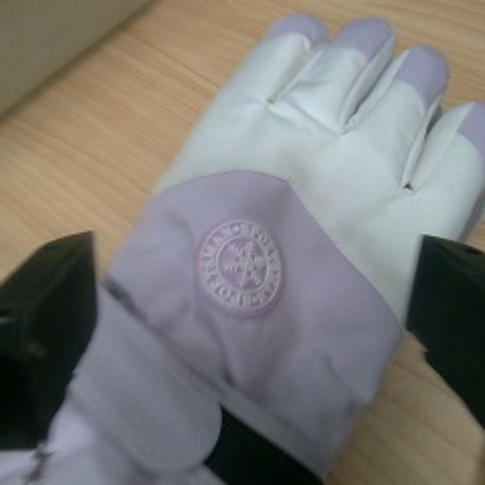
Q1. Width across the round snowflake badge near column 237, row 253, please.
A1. 2.4 cm

